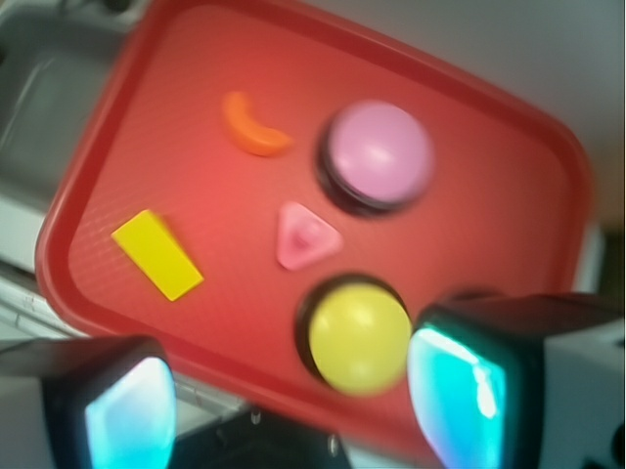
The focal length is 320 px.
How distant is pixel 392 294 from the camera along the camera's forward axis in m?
0.22

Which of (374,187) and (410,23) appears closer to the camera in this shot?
(374,187)

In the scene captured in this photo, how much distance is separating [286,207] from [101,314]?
0.15 m

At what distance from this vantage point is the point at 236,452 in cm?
21.5

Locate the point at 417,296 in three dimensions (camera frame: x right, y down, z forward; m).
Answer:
(0.092, 0.044, 0.247)

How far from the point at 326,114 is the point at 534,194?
19.0cm

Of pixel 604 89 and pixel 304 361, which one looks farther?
pixel 604 89

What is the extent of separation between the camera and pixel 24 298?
9.06 inches

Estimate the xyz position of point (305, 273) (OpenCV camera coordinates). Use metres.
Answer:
(0.006, 0.025, 0.242)

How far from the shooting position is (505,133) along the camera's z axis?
26.6cm

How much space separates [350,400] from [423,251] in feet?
0.41

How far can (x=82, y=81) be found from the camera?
25.0 centimetres

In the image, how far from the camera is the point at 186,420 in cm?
22.8

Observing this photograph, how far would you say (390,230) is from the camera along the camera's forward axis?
25.0 centimetres

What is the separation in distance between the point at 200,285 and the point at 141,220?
0.06 m

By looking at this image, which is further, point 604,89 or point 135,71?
point 604,89

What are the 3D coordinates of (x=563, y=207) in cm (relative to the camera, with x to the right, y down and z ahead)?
(23.2, -2.8, 26.5)

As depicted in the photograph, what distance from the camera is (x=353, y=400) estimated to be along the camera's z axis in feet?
0.77

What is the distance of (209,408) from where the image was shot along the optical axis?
22.8cm

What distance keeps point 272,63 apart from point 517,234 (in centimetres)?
24.5

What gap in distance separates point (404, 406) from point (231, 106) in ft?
0.85
